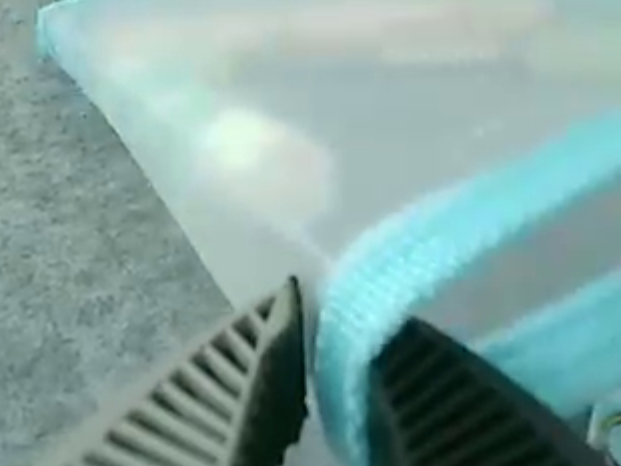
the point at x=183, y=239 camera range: 8.5 inches
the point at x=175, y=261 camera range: 8.4 inches
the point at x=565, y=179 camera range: 5.0 inches
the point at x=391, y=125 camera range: 6.4 inches
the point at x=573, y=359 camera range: 5.3 inches
